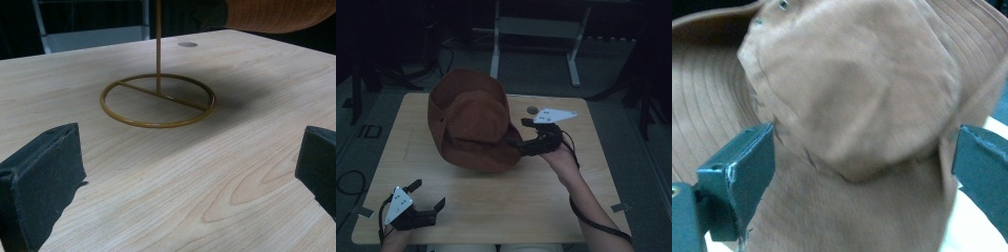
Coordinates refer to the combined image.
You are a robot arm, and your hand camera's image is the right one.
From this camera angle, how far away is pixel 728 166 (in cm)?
6.4

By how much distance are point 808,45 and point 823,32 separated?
14 millimetres

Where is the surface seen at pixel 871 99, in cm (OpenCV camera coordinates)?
(2.2, -1.8, 16.1)

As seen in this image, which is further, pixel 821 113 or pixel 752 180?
pixel 821 113

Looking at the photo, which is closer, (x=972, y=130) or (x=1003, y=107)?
(x=972, y=130)

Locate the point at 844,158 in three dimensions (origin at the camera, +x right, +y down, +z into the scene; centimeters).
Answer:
(0.3, 2.2, 16.2)

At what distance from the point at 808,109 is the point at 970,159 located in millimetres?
108

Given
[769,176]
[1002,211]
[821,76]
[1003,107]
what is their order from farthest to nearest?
[1003,107], [821,76], [769,176], [1002,211]

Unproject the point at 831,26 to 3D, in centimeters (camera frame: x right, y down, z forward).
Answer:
(-0.6, -6.9, 16.1)

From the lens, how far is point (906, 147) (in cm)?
15.9

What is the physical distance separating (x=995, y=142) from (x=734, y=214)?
8.6 centimetres

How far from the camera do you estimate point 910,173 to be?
174 mm

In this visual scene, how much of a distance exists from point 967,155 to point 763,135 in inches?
2.97

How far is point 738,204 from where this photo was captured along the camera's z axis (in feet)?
0.225

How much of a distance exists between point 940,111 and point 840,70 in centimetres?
7.2

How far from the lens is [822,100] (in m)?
0.162

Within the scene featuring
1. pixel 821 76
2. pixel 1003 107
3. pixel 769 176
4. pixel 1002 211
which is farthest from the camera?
pixel 1003 107

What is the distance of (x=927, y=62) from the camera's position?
6.28 inches

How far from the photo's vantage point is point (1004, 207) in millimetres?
69

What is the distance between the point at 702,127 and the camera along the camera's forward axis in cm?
16.8

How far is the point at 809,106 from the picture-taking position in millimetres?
163

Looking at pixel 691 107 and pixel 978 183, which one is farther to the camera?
pixel 691 107
